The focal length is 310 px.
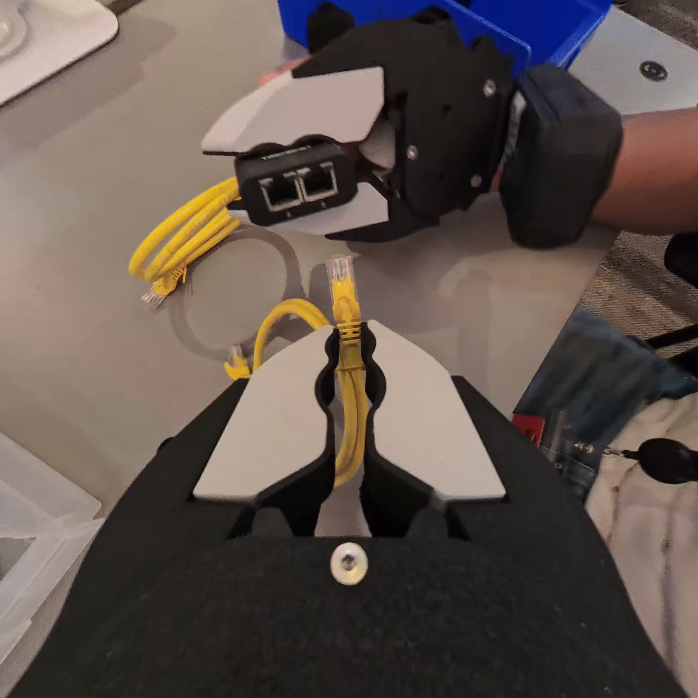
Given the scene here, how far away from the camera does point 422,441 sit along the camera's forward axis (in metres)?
0.07

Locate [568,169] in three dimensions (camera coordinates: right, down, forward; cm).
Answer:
(6.9, -5.7, 9.7)

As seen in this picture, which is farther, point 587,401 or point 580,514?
point 587,401

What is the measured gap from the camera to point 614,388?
333mm

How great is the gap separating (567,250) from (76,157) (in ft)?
1.57

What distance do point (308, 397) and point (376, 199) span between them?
5.28 inches

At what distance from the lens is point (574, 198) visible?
0.10 metres

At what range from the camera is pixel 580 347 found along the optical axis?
0.36 metres

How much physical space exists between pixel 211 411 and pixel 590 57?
0.57 meters

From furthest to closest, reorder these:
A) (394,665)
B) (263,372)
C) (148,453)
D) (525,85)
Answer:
(148,453) > (525,85) > (263,372) > (394,665)

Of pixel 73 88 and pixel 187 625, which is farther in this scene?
pixel 73 88

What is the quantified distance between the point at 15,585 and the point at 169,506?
0.650 ft

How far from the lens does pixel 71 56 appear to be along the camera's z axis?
324 mm

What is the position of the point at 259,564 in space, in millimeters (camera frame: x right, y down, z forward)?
(-14, 34, 49)

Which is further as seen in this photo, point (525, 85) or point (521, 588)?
point (525, 85)

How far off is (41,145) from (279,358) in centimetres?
38.5

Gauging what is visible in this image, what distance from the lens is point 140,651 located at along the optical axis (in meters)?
0.04

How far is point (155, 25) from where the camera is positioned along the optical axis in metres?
0.35

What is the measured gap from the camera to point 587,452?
0.976ft

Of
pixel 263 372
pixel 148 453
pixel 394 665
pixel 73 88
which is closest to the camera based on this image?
pixel 394 665

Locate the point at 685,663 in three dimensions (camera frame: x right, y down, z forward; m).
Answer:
(0.224, 0.209, 0.201)

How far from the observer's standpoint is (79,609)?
4.8 cm

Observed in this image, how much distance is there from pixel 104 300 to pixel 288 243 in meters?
0.16
